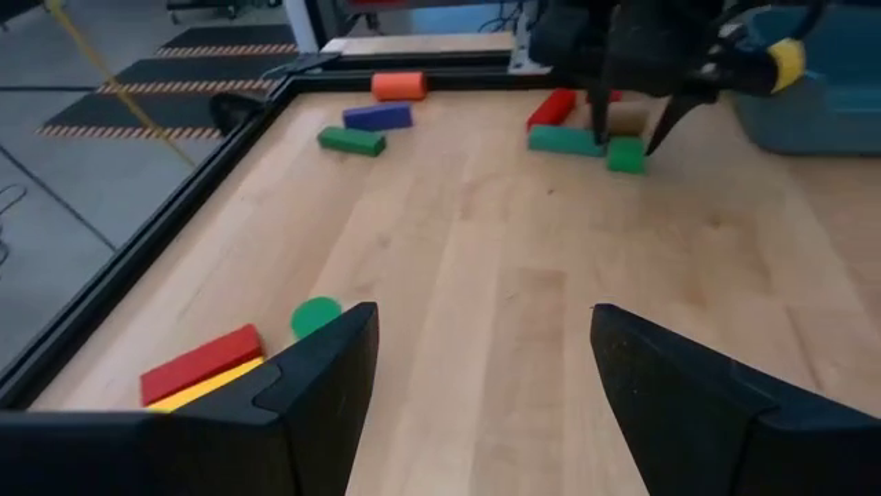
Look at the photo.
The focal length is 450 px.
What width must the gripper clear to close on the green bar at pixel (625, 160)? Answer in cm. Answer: 3.1 centimetres.
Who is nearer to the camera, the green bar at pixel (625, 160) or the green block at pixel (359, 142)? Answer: The green bar.
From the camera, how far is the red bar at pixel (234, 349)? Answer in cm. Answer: 29.5 centimetres.
